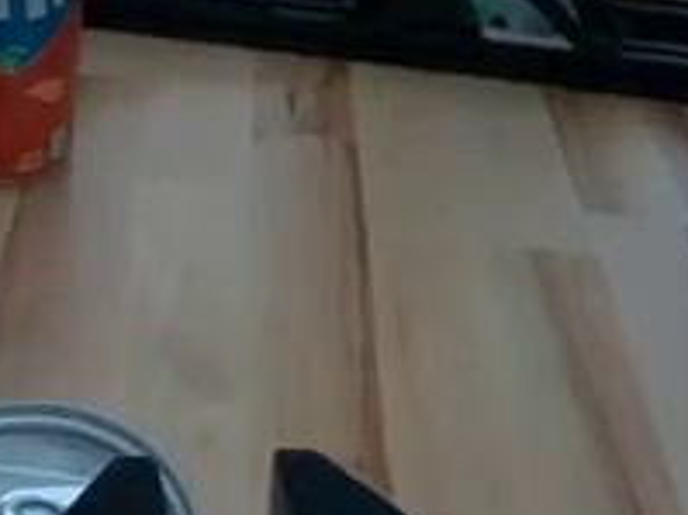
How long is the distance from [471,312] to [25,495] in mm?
280

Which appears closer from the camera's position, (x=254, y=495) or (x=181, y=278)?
(x=254, y=495)

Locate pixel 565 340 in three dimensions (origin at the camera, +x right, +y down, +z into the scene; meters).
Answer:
(0.078, 0.031, 0.439)

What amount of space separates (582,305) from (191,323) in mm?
152

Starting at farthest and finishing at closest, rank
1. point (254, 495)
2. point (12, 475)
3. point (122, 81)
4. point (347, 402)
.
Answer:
1. point (122, 81)
2. point (347, 402)
3. point (254, 495)
4. point (12, 475)

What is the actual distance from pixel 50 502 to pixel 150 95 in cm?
35.8

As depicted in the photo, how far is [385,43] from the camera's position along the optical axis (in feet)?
1.865

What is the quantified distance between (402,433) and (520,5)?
0.290m

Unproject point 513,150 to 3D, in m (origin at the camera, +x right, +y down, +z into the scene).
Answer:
(0.072, -0.047, 0.535)

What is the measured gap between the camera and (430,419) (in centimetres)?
39.3

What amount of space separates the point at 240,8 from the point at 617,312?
230mm

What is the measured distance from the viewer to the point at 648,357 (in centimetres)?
44.2

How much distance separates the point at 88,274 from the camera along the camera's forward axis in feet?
1.348

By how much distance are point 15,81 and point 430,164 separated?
0.190 meters

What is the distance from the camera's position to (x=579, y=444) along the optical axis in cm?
39.8

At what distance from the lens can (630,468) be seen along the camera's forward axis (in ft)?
1.296

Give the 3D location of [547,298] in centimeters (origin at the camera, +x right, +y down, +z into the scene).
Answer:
(7.4, 1.6, 45.7)

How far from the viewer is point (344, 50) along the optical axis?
0.568 meters

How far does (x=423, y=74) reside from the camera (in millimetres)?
574

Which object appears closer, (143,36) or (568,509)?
(568,509)

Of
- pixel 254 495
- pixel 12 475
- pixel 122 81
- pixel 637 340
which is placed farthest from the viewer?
pixel 122 81

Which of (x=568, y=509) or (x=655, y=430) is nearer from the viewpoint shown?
(x=568, y=509)

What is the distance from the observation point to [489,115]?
55.6cm
